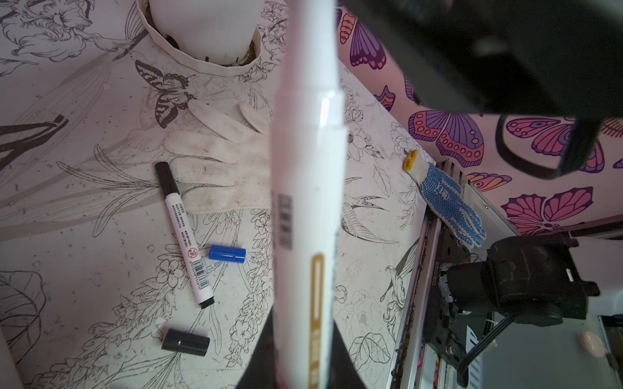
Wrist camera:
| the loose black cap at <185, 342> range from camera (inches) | 7 |
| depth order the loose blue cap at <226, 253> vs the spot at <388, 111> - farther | spot at <388, 111> |
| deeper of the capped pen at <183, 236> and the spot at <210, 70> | spot at <210, 70> |
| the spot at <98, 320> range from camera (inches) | 7 |
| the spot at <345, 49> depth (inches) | 20 |
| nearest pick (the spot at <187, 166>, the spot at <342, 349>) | spot at <342, 349> |
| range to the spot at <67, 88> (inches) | 8 |
